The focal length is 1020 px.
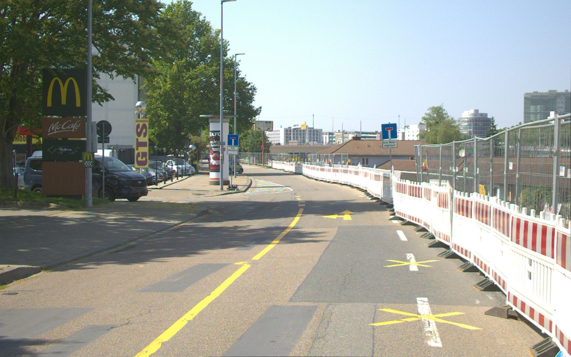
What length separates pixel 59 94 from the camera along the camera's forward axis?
1327 inches

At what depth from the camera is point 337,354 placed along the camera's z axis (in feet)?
26.9

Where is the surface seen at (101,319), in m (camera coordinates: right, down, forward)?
(-1.82, 1.44, 10.24)

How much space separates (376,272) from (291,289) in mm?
2396

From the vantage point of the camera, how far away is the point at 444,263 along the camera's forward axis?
15.7m

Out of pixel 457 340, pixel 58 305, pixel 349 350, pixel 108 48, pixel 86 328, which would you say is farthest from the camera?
pixel 108 48

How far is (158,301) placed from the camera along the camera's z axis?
11.4 metres

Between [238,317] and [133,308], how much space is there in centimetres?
145

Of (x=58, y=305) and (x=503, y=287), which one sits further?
(x=503, y=287)

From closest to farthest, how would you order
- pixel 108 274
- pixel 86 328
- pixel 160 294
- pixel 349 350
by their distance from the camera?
pixel 349 350 → pixel 86 328 → pixel 160 294 → pixel 108 274

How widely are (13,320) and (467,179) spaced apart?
38.8 feet

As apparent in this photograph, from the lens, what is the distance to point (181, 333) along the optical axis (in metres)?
9.25

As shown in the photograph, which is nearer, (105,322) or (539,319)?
(539,319)

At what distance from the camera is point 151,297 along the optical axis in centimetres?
1175

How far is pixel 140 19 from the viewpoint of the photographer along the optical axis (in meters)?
34.4

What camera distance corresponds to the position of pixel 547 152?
460 inches

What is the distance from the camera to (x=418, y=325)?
9609mm

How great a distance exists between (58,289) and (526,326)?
236 inches

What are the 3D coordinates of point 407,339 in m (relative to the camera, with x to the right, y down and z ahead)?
(1.07, 1.42, 8.81)

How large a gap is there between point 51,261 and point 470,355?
9.44 metres

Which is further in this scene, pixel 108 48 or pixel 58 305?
pixel 108 48

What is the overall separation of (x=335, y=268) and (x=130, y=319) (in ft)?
16.6

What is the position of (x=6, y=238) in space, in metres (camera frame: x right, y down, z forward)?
(-5.45, 1.23, 20.01)
